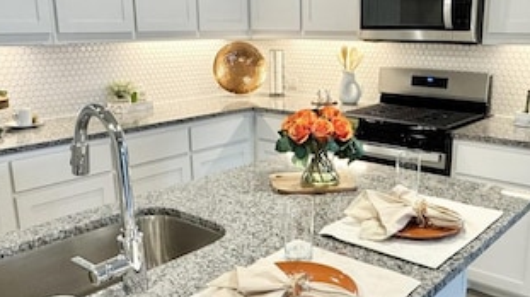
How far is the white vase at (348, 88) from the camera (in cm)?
330.3
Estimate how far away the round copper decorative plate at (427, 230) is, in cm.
126.8
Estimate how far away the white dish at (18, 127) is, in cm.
261.5
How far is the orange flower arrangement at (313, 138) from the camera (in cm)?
149.4
